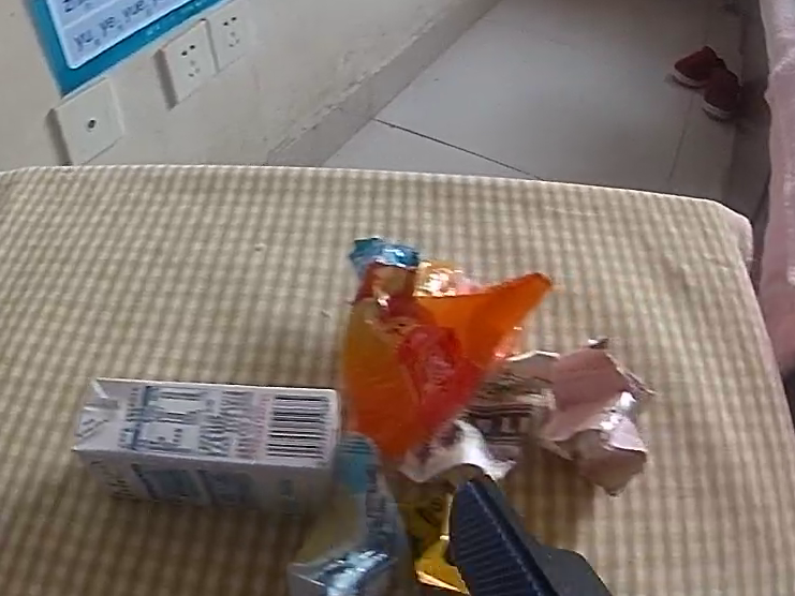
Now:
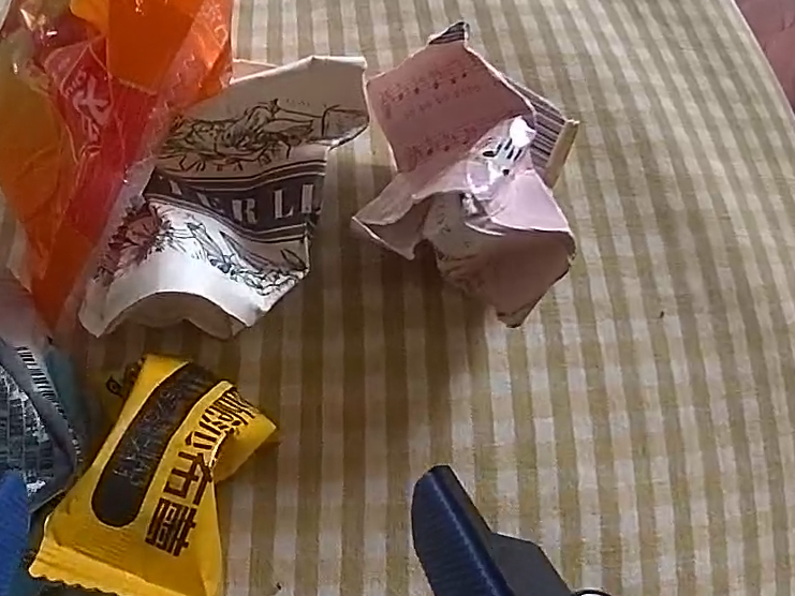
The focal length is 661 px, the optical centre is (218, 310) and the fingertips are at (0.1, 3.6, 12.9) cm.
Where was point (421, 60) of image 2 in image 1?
[580, 355]
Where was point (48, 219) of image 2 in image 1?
[383, 416]
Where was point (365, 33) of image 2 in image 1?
[538, 322]
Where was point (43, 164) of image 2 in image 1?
[382, 384]
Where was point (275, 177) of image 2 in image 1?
[504, 410]
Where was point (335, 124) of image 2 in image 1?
[536, 386]
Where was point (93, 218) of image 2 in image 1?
[434, 423]
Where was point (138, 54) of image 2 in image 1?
[481, 349]
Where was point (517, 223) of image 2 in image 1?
[620, 445]
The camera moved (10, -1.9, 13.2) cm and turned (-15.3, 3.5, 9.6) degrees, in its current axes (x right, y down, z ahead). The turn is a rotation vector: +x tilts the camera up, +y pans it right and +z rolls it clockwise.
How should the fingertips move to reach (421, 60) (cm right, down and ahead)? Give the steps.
In image 1: (580, 355)
Lens distortion: too large to triangulate
Estimated depth ≈ 15.3 cm
Right of the camera ≈ 5.1 cm
Down from the camera ≈ -6.3 cm
From the fingertips = (right, down, depth) - fingertips = (5.1, -6.3, 15.3) - (0.1, 3.6, 12.9) = (5.0, -9.9, 2.4) cm
Between the fingers? no
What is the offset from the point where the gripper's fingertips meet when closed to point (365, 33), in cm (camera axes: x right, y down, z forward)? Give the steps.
In image 1: (538, 322)
Lens distortion: too large to triangulate
Estimated depth ≈ 20.3 cm
Right of the camera ≈ 4.9 cm
Down from the camera ≈ -9.2 cm
From the fingertips = (right, down, depth) - fingertips = (4.9, -9.2, 20.3) - (0.1, 3.6, 12.9) = (4.8, -12.8, 7.4) cm
Between the fingers? no
